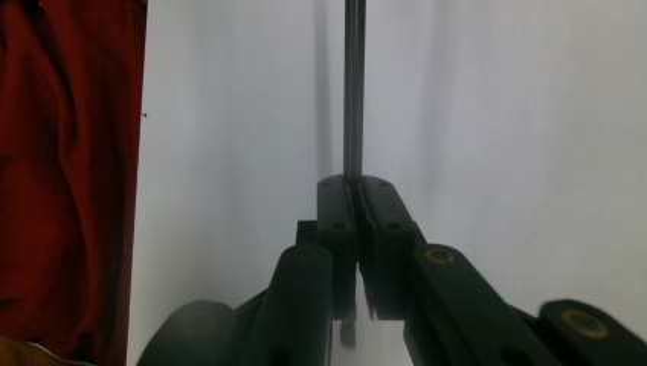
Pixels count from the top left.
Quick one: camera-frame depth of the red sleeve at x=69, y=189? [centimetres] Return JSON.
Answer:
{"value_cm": 20.0}
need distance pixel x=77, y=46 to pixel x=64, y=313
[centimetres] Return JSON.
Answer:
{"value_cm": 17.4}
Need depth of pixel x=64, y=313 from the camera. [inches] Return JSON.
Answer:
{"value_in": 8.7}
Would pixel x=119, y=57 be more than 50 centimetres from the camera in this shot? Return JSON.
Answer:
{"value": false}
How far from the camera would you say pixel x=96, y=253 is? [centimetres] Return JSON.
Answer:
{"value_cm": 21.0}
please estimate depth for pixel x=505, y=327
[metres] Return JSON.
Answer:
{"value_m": 0.049}
